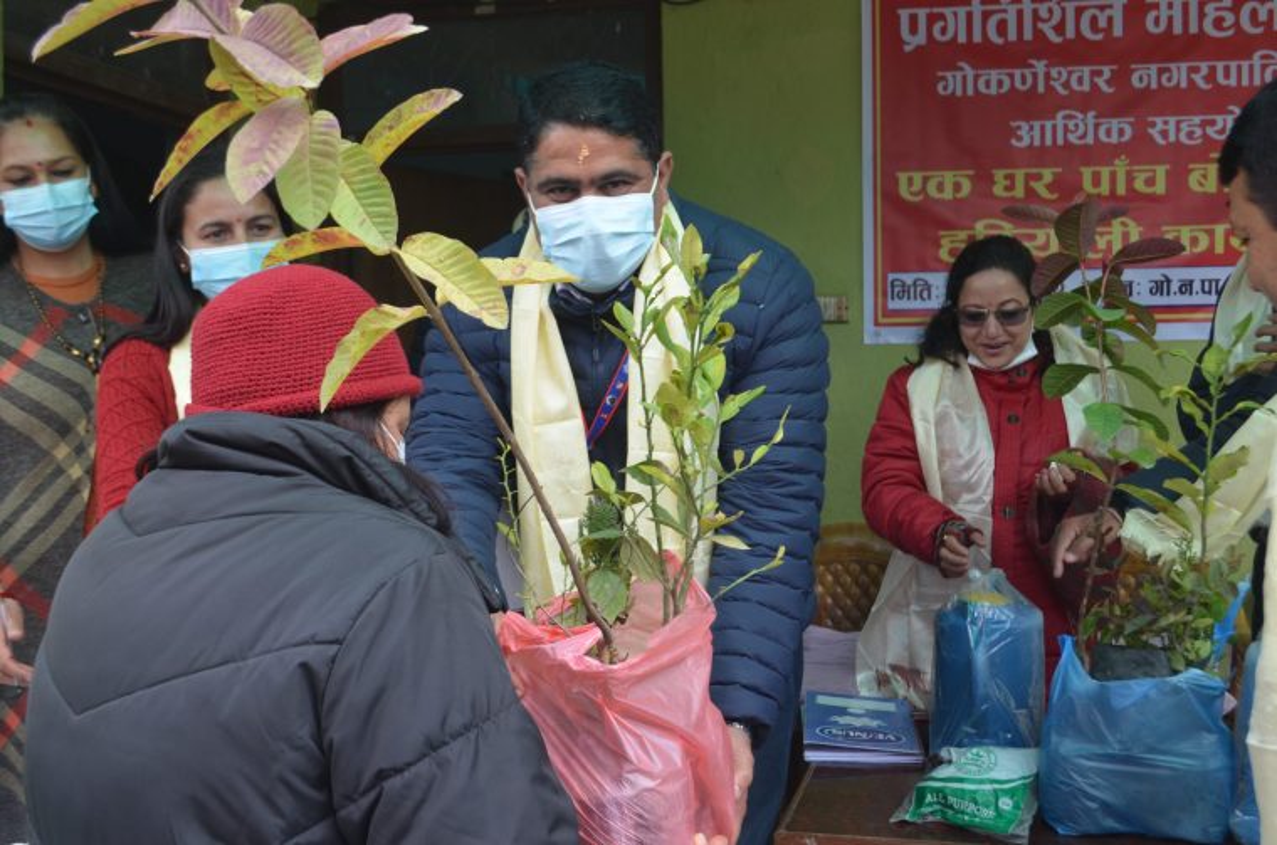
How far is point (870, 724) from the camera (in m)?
2.227
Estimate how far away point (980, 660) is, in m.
2.088
